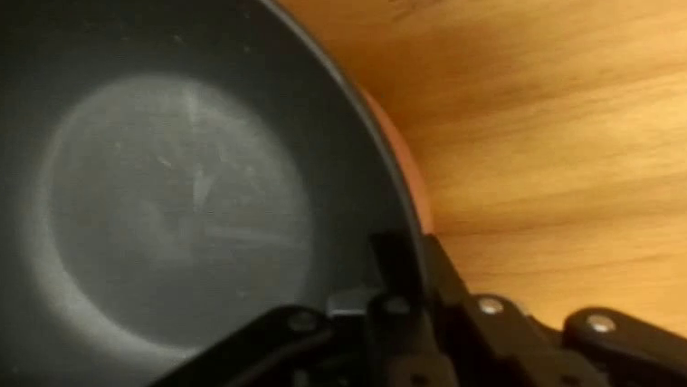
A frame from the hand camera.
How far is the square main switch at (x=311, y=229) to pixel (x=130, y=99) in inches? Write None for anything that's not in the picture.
None
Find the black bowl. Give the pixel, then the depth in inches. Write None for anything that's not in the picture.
(x=172, y=216), 8.1 inches
